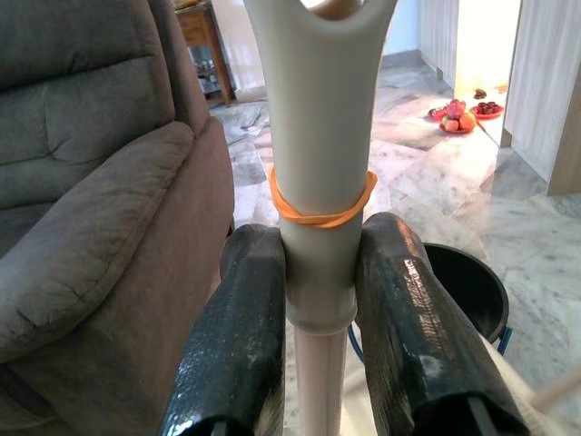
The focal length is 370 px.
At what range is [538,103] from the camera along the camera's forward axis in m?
1.240

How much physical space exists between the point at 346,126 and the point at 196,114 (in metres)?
1.101

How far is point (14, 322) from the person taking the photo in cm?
51.6

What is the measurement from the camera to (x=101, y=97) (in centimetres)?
91.7

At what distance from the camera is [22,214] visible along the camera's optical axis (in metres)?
0.970

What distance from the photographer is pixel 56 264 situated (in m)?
0.560

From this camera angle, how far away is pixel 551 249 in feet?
3.495

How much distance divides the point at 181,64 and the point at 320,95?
111.8 centimetres

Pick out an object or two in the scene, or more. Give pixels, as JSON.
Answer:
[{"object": "orange rubber band", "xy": [318, 220]}]

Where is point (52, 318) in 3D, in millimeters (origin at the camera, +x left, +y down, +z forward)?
(342, 143, 522)

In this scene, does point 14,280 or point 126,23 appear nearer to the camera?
point 14,280

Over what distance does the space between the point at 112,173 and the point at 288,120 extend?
0.833 meters

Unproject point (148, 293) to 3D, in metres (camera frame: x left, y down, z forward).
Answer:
(0.272, 0.143, 0.693)

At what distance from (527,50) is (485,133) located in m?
0.455

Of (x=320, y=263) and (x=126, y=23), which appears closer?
(x=320, y=263)

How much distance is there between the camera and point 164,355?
0.744 m

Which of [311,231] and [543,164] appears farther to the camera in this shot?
[543,164]

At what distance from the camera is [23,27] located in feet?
2.855
